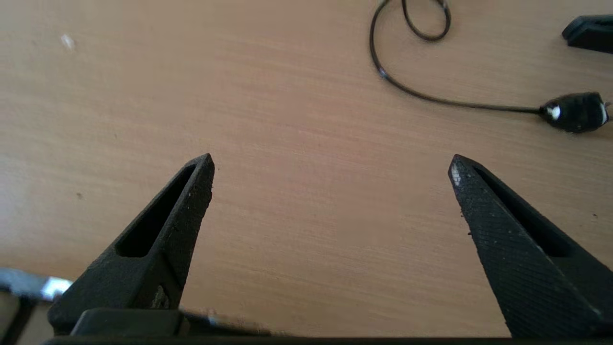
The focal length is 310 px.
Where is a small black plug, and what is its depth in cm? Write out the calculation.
Pixel: (573, 113)
Edge pixels: (570, 94), (576, 132)
Span in the image = √((576 − 570)² + (132 − 94)²) = 38 px
Physical span ≈ 3.0 cm
Depth = focal length × physical span ÷ span in the image = 310 × 3.0 ÷ 38 = 24.5 cm
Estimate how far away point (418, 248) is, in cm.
20.9
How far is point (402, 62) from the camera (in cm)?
26.6
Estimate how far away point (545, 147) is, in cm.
24.2
